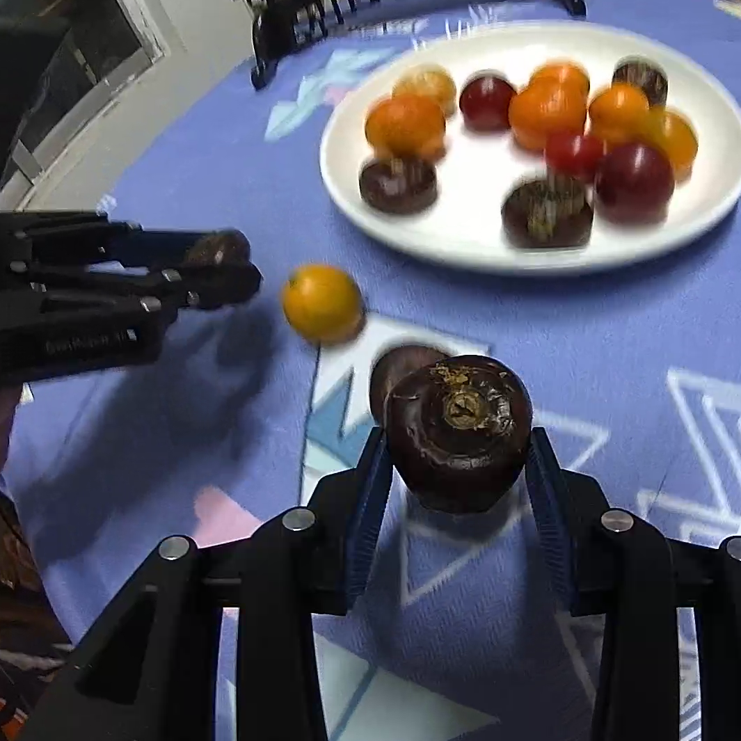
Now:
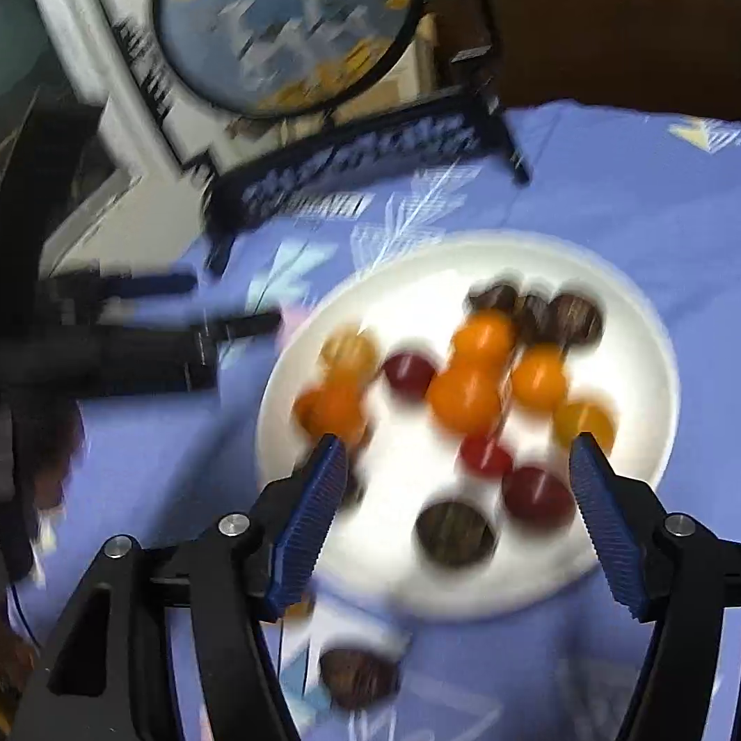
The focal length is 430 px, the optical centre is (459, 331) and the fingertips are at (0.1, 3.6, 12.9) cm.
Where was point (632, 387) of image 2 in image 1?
[704, 134]
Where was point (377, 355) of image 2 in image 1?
[451, 89]
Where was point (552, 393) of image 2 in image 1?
[633, 113]
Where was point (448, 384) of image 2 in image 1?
[531, 98]
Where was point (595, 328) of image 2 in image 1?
[661, 89]
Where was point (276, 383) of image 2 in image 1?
[341, 121]
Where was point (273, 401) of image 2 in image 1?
[337, 131]
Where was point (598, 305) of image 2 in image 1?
[664, 74]
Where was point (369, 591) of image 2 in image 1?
[450, 257]
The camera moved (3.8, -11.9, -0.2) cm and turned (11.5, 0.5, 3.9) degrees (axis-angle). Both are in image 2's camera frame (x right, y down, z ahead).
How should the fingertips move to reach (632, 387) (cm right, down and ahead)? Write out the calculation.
Same point in image 1: (704, 134)
Lens distortion: too large to triangulate
Depth by eye ≈ 23.4 cm
Right of the camera ≈ 10.1 cm
Down from the camera ≈ 3.3 cm
From the fingertips = (right, down, depth) − fingertips = (10.1, 3.3, 23.4) − (0.1, 3.6, 12.9) = (10.0, -0.3, 10.5) cm
Between the fingers? no
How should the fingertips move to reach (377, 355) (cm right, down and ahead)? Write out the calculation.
Same point in image 1: (451, 89)
Lens distortion: too large to triangulate
Depth by eye ≈ 27.7 cm
Right of the camera = (x − centre x) × depth / focal length = (377 − 459) × 27.7 / 430 = -5.3 cm
Down from the camera = (y − centre y) × depth / focal length = (355 − 331) × 27.7 / 430 = 1.5 cm
From the fingertips = (right, down, depth) − fingertips = (-5.3, 1.5, 27.7) − (0.1, 3.6, 12.9) = (-5.4, -2.1, 14.8) cm
Between the fingers? no
